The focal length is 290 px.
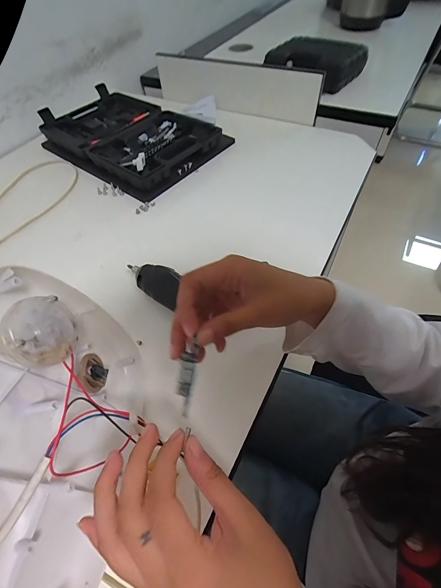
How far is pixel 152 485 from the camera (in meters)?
0.160

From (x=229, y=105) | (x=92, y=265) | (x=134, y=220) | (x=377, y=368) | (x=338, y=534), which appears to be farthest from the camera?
(x=229, y=105)

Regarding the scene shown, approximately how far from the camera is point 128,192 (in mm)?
505

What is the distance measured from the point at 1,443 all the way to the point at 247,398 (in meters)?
0.207

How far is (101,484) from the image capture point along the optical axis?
0.589ft

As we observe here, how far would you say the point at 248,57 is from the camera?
3.142 feet

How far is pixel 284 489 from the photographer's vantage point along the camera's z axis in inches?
17.17

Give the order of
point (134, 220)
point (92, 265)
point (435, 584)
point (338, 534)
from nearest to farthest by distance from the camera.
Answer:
point (435, 584) < point (338, 534) < point (92, 265) < point (134, 220)

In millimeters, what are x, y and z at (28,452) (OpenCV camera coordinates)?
(-140, 115, 209)

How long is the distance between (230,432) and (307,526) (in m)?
0.219

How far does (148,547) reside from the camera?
0.151 meters

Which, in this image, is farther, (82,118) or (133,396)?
(82,118)

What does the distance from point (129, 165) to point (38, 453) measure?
17.63 inches

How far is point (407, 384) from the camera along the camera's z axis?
0.285 meters

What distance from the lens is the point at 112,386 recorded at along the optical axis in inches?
11.52

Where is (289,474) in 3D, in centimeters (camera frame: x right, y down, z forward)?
(10.8, 28.2, 44.9)

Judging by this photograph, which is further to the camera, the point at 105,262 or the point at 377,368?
the point at 105,262

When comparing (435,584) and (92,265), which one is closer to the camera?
(435,584)

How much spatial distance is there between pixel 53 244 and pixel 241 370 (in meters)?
0.346

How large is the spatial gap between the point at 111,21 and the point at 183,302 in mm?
843

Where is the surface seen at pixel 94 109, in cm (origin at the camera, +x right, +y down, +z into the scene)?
(-29.0, -42.4, 66.1)

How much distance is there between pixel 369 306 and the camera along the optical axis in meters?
0.258

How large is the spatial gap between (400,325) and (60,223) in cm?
49.9
